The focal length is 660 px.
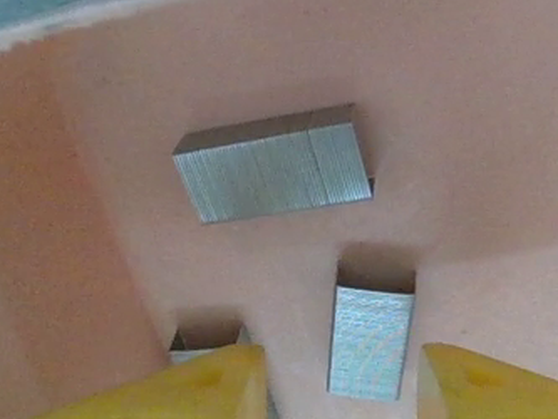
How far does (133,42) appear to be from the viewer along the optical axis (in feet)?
0.298

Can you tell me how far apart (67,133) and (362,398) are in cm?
7.0

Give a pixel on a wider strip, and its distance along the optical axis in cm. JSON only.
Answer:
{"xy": [273, 165], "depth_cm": 9.2}

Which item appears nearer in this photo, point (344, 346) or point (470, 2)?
point (470, 2)

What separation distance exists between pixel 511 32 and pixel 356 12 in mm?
20

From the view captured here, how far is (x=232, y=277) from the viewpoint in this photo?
4.42 inches

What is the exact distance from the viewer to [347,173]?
0.091 meters

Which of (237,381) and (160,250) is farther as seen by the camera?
(160,250)

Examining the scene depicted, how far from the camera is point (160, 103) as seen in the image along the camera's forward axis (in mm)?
96

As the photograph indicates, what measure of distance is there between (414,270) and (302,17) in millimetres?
45

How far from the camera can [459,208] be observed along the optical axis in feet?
0.320

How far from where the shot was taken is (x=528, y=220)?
0.318ft

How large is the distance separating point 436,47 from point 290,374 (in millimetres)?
67

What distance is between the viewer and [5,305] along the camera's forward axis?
0.288 feet

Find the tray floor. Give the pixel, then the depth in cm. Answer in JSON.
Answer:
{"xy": [553, 118], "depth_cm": 8.7}

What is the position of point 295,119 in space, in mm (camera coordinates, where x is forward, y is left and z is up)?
(91, -2, 13)

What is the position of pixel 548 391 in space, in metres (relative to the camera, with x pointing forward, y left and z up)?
(0.075, -0.031, -0.021)

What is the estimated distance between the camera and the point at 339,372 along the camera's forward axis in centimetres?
11.6
